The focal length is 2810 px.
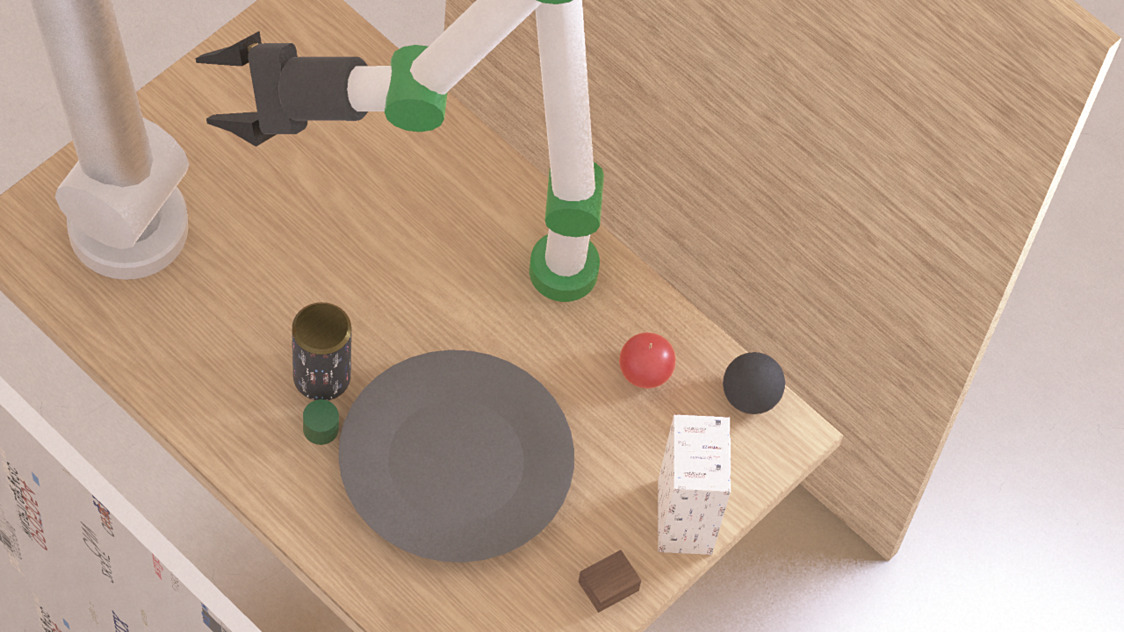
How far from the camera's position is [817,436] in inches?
127.00

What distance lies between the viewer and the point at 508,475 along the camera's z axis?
3169 millimetres

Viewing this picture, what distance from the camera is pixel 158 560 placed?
2694 millimetres

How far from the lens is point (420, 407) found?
320.2cm

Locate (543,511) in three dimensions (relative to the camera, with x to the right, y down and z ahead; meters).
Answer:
(-0.020, 0.218, 3.136)

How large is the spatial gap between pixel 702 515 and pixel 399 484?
0.350 metres

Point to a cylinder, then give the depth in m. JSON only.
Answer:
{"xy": [320, 421], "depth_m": 3.152}

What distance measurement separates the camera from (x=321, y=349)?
10.157 feet

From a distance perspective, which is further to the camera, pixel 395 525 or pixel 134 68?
pixel 134 68

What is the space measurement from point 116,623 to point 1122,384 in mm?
1785

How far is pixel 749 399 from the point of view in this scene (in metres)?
3.183

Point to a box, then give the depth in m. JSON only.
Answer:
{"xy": [694, 484], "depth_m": 3.001}

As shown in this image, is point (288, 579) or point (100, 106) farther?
point (288, 579)

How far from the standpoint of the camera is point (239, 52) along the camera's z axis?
295.4 centimetres

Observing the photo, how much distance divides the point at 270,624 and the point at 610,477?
891 mm

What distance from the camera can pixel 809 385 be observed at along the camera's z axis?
3.851 m

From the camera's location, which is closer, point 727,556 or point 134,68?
point 727,556

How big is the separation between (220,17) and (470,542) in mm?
1520

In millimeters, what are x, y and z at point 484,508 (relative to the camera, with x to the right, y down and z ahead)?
(-87, 216, 3147)
